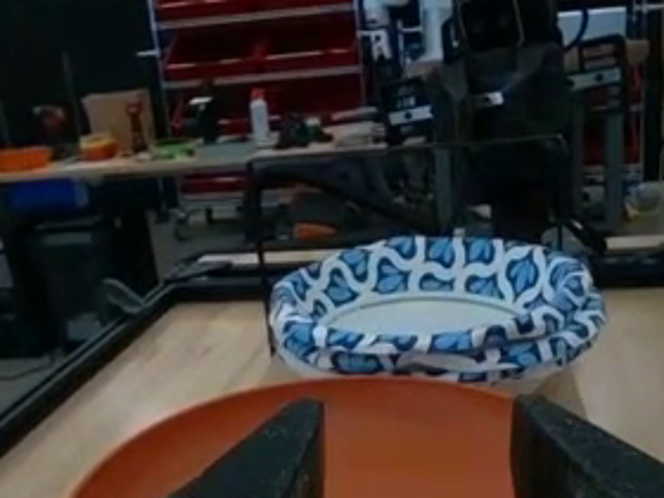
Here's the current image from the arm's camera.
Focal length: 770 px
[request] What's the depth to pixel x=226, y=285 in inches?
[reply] Depth: 32.4 inches.
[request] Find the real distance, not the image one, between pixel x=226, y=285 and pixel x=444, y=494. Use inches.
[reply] Roughly 21.5 inches in a straight line.
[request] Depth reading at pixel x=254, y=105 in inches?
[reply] Its depth is about 136.5 inches.
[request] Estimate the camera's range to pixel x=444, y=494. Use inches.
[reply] About 12.0 inches from the camera.
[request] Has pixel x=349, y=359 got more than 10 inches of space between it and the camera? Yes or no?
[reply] Yes.
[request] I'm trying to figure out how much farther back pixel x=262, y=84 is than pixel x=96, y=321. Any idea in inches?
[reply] Around 36.5 inches deeper.
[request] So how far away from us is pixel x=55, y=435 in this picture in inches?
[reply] Roughly 21.8 inches from the viewpoint.
